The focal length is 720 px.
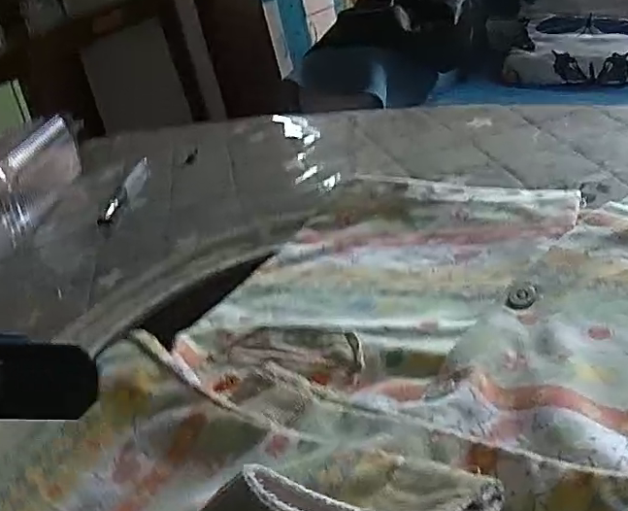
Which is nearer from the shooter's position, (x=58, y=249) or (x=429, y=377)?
(x=429, y=377)

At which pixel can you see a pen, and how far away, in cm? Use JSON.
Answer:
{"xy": [119, 203], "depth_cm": 59.6}

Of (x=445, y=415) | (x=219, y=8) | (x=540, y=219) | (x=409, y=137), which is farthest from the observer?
(x=219, y=8)

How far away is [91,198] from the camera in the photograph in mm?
655

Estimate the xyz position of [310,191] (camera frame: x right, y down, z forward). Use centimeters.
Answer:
(-0.3, -4.5, 50.7)

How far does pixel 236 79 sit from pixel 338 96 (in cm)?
145.2

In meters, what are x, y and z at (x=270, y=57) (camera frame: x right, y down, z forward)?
(-0.206, -0.841, 2.993)

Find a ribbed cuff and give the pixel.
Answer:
(377,509)

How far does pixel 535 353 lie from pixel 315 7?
3617 mm

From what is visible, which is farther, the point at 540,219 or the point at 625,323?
the point at 540,219

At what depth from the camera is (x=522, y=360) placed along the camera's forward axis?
10.64 inches

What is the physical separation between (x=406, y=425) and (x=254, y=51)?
2.847m

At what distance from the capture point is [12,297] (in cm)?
50.8

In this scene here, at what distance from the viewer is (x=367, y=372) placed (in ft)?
0.982

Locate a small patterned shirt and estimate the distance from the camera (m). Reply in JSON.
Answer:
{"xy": [551, 363], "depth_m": 0.261}

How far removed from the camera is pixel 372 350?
307 mm

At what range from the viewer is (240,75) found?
9.473 feet

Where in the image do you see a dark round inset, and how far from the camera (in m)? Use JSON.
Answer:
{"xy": [182, 315], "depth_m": 0.401}

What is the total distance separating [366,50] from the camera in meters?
1.526

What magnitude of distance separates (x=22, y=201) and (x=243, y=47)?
94.05 inches

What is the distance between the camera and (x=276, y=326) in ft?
1.125
